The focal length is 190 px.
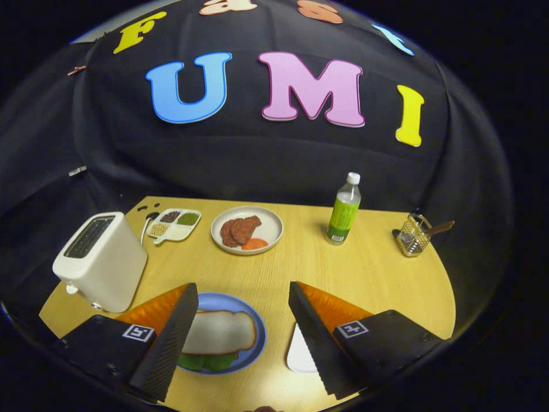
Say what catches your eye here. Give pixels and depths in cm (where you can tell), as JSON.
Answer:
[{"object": "blue plate", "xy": [256, 343], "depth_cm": 23.3}, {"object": "green bottle", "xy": [344, 209], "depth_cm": 42.9}, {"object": "wooden table", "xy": [377, 274], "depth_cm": 38.8}, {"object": "wire holder", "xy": [412, 236]}, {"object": "greens", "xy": [205, 361]}]

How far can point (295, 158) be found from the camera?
626 millimetres

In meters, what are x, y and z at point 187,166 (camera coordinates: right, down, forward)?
(-0.324, -0.178, 0.641)

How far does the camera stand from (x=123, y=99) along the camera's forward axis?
0.442 m

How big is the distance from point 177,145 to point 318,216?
0.576 meters

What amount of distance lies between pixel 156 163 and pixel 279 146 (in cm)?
48.5

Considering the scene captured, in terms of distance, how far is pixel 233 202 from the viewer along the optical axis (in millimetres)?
662

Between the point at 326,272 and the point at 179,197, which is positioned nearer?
the point at 326,272

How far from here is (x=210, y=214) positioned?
0.590 meters

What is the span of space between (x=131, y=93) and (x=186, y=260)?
29.59 inches

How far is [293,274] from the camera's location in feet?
1.297

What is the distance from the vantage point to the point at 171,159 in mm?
623

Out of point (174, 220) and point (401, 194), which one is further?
point (401, 194)

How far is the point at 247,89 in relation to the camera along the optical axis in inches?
19.12

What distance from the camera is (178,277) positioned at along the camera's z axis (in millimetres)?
359

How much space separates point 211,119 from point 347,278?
0.663 m

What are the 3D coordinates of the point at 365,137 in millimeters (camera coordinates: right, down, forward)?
(335, -280, 573)

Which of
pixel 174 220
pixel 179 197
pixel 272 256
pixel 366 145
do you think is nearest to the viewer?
pixel 272 256
